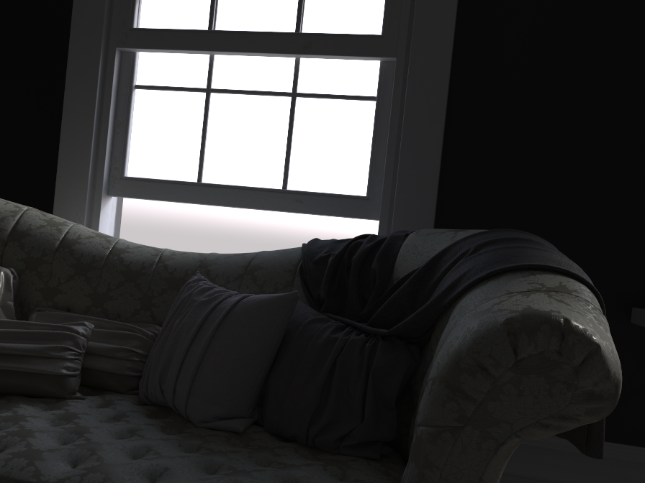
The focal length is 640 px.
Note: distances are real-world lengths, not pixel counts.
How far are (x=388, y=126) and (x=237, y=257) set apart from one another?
95cm

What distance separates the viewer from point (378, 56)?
2.87 m

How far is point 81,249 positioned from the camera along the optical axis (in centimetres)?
254

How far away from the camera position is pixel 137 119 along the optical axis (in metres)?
3.17

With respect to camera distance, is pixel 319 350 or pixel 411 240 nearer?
pixel 319 350

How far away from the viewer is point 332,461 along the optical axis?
1.71m

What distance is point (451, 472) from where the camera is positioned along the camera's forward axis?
4.03ft

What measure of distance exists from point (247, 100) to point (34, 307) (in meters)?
1.35

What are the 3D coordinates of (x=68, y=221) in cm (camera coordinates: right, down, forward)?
(-108, -8, 271)

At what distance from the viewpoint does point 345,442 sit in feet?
5.79

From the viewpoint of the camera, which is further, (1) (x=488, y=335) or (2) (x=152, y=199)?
(2) (x=152, y=199)

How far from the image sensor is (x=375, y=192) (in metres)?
2.91

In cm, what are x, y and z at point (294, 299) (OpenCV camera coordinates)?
(-9, 18, 199)

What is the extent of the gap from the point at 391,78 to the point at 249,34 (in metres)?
0.69

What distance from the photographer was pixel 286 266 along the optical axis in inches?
93.0

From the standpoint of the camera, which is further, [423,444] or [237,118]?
[237,118]

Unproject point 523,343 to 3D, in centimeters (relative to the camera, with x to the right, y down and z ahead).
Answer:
(38, 19, 120)

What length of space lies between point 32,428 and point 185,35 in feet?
6.61

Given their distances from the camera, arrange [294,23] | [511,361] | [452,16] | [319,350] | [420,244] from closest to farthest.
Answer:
[511,361]
[319,350]
[420,244]
[452,16]
[294,23]

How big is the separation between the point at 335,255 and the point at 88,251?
1.02 meters

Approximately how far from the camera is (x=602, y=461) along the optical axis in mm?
2718

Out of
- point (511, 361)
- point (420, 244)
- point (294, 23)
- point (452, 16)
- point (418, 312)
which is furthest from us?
point (294, 23)

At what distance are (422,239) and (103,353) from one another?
1.16m
